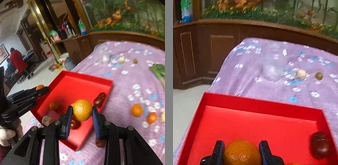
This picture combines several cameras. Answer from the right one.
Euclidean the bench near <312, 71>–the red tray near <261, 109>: 0.298 m
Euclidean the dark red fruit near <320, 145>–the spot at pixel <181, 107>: 1.357 m
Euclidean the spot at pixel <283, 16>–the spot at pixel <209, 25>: 0.687 m
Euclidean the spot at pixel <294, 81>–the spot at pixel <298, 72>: 0.037 m
